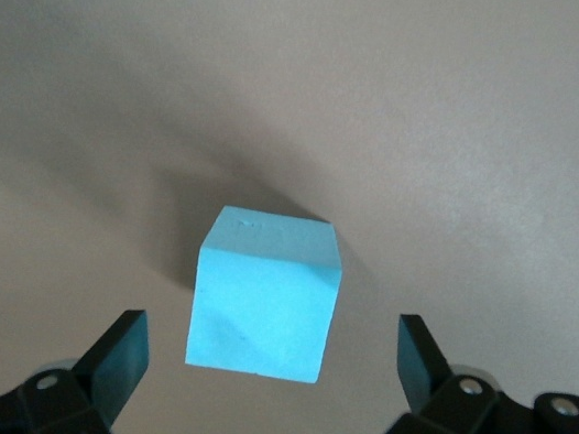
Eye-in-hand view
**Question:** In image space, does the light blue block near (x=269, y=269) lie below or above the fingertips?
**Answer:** In the 2D image, the light blue block near (x=269, y=269) is above the fingertips.

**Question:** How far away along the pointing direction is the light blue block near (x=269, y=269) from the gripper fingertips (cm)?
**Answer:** I'd say 1.6 centimetres.

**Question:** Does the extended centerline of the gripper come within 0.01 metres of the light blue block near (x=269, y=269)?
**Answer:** Nope

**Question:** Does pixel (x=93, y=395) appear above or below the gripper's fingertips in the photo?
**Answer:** Pixel (x=93, y=395) appears below the gripper's fingertips in the photo.

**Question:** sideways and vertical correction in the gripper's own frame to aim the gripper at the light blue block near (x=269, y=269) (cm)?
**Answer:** It's 0.3 centimetres to the left and 2.1 centimetres up in the gripper's frame.

